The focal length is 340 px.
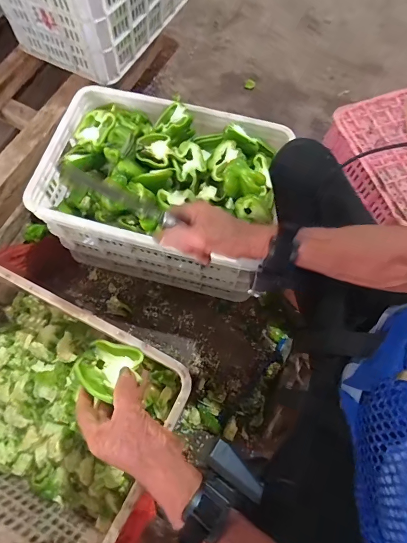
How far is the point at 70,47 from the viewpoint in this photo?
0.894 meters

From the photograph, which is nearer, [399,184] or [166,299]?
[399,184]

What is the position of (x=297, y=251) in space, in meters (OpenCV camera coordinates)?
(0.121, -0.026, 0.432)

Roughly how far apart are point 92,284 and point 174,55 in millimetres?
958

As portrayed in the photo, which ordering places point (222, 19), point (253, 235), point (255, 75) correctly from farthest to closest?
point (222, 19) → point (255, 75) → point (253, 235)

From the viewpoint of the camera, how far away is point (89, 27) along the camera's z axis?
0.795 meters

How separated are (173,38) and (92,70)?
1.605 ft

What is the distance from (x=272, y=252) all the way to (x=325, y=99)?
0.981 meters

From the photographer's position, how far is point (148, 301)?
0.892 meters

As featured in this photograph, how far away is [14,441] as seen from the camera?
0.657 meters

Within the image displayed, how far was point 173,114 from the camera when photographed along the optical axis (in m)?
0.742

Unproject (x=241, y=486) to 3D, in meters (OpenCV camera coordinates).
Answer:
(0.040, 0.223, 0.349)

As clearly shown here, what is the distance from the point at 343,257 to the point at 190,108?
526mm

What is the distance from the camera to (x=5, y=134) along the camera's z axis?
1001 mm

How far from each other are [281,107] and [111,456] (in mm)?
1190

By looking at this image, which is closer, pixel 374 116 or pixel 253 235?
pixel 253 235

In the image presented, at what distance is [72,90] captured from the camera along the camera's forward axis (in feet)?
3.137

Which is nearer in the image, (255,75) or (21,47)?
(21,47)

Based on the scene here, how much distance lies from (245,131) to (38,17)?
0.616 metres

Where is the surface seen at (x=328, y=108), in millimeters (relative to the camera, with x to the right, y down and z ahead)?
(438, -571, 1180)

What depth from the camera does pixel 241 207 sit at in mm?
678

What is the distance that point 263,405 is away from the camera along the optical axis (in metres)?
0.765

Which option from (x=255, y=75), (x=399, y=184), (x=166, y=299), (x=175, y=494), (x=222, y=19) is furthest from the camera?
(x=222, y=19)
